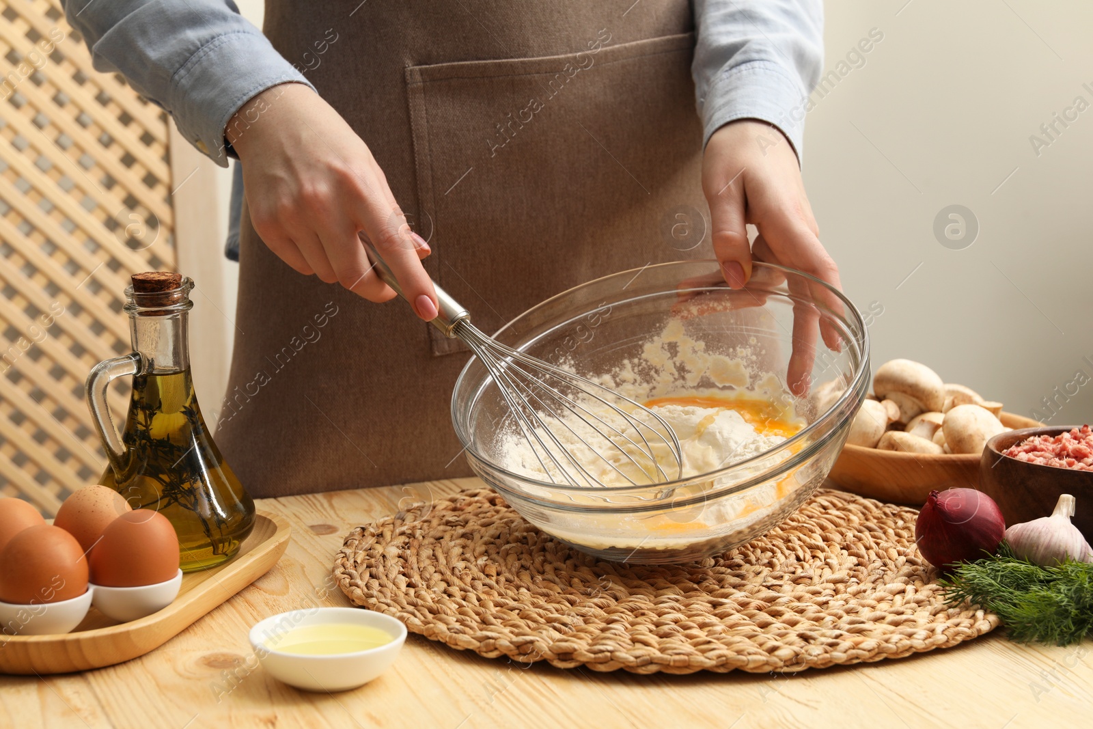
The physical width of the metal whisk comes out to 5.6 cm.
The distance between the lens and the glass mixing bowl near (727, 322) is 83.9 cm.
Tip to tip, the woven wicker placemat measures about 36.8 cm.
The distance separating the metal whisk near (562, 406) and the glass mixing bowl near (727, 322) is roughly 12.0 cm.
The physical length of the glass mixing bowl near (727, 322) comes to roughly 25.5 cm.
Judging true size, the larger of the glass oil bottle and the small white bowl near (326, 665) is the glass oil bottle.
